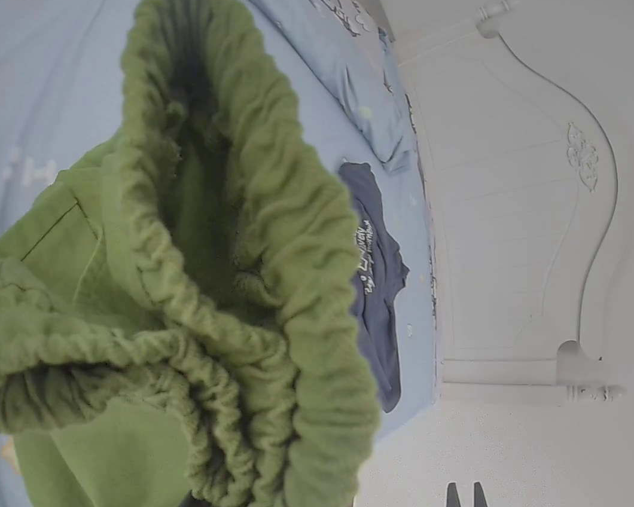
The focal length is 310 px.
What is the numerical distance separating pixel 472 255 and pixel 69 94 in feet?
3.648

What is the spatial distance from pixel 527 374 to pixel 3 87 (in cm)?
126.7

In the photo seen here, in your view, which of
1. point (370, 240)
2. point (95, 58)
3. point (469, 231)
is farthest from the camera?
point (469, 231)

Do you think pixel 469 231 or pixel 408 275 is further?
pixel 469 231

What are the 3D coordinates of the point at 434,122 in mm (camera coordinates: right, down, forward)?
(462, -505, 1181)

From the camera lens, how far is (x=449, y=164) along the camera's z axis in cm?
112.7

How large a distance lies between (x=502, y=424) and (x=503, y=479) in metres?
0.191

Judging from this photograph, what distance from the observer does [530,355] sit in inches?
34.05

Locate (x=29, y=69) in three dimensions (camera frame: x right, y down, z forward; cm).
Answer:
(-25.9, -19.7, 20.0)

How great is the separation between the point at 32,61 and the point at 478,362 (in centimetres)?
122.6

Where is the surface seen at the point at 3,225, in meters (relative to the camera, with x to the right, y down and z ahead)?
(-0.244, -0.035, 0.170)

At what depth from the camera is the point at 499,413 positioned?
87.5cm

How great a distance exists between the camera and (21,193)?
0.185 m

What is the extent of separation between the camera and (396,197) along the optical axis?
0.871 m

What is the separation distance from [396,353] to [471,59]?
1.156 metres

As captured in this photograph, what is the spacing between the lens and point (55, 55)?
0.223m

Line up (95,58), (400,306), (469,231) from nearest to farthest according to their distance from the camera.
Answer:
(95,58) < (400,306) < (469,231)

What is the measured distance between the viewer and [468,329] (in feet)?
3.267

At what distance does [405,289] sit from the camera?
81.6 cm

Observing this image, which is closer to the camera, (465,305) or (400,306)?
(400,306)

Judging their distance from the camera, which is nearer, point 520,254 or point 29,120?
point 29,120

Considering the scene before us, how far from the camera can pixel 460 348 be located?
0.998m

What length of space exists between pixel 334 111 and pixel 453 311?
2.447 ft
